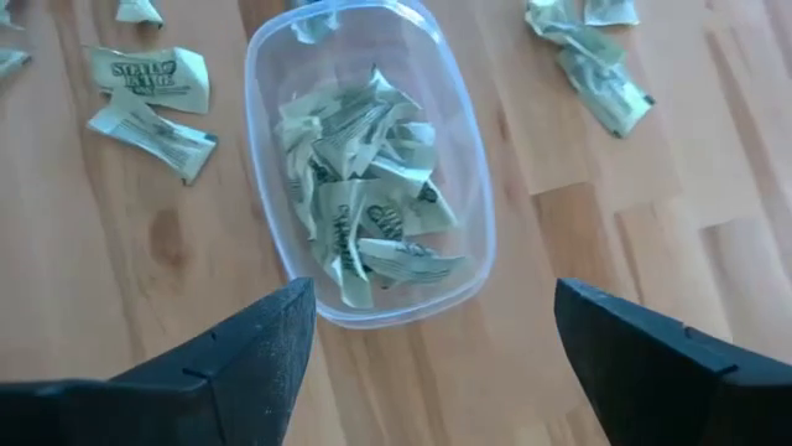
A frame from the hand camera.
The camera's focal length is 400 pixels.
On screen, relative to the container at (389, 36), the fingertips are lower.
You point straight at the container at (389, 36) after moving 1.9 centimetres left and 7.6 centimetres up.
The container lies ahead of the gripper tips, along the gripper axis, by 15.8 centimetres.
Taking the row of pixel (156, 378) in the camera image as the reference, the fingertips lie above it.
